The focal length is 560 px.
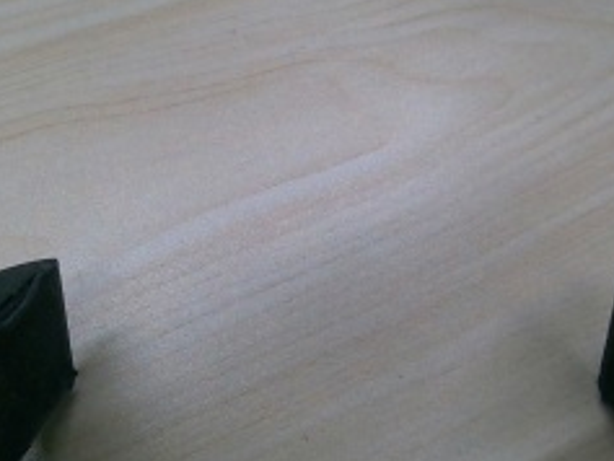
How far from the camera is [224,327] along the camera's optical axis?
0.102 metres

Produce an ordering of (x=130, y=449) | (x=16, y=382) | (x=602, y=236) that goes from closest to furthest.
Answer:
(x=16, y=382)
(x=130, y=449)
(x=602, y=236)

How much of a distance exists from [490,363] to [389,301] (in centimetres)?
2.1

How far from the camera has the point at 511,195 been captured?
11.7 cm

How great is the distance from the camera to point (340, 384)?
0.322ft

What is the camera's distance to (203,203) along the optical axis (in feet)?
0.375

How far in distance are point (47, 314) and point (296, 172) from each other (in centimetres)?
5.7

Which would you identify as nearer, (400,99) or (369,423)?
(369,423)

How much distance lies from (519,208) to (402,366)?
41 millimetres

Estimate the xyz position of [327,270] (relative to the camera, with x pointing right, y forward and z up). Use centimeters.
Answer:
(0.4, 10.8, -0.8)

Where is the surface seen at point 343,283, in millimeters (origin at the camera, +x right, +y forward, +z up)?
(7, 107, -10)

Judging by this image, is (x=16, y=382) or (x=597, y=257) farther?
(x=597, y=257)

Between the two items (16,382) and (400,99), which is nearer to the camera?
(16,382)

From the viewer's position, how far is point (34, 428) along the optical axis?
0.075 metres

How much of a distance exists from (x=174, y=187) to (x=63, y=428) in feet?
0.166

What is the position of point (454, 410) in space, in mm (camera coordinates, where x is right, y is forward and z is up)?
(25, 96, -31)

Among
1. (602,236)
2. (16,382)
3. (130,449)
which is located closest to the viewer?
(16,382)

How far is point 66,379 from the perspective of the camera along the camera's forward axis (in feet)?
0.306

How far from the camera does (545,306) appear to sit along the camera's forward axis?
4.15 inches

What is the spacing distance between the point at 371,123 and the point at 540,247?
0.043 m

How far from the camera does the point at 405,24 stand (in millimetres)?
139

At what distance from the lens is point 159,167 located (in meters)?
0.118

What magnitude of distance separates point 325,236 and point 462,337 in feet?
0.105
